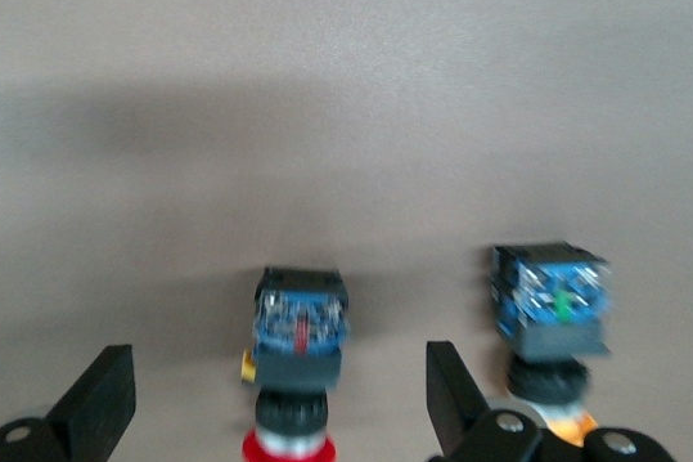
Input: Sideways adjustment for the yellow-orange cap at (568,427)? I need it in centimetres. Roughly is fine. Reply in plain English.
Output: Laterally, the yellow-orange cap at (568,427) lies away from the gripper tips by 11 centimetres to the right.
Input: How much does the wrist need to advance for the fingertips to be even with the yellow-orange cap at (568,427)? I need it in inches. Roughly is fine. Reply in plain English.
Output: The fingertips would draw even with the yellow-orange cap at (568,427) after a forward move of 1 inch.
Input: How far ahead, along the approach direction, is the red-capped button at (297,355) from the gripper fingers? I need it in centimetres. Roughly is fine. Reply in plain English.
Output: The approach-axis offset between the TCP and the red-capped button at (297,355) is 2 centimetres.
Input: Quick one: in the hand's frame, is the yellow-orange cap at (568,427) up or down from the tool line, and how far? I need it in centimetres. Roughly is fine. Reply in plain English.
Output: In the end effector's frame, the vertical correction needed to align with the yellow-orange cap at (568,427) is 5 centimetres down.
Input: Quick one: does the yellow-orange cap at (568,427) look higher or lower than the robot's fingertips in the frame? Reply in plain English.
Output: In the frame, the yellow-orange cap at (568,427) appears lower than the robot's fingertips.
